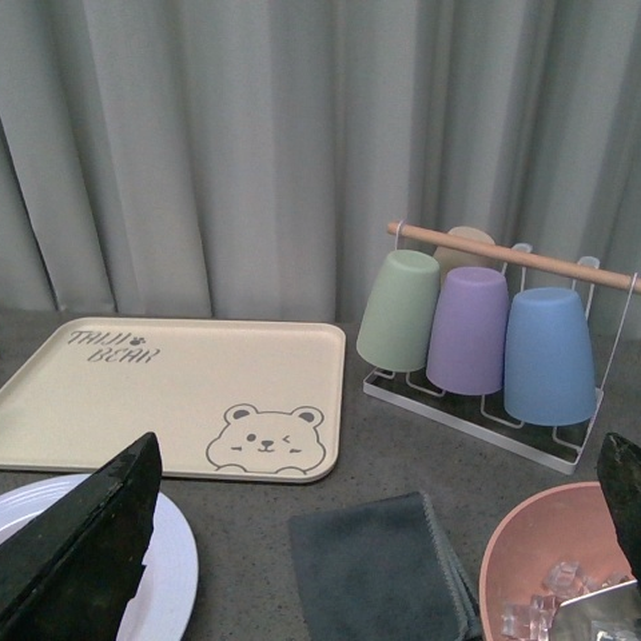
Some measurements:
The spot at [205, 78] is 0.31 m above the table.
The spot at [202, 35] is 0.36 m above the table.
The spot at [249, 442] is 0.00 m above the table.
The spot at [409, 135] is 0.25 m above the table.
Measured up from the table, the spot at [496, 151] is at 0.23 m.
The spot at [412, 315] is 0.12 m above the table.
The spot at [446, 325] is 0.12 m above the table.
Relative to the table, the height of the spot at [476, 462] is 0.00 m.
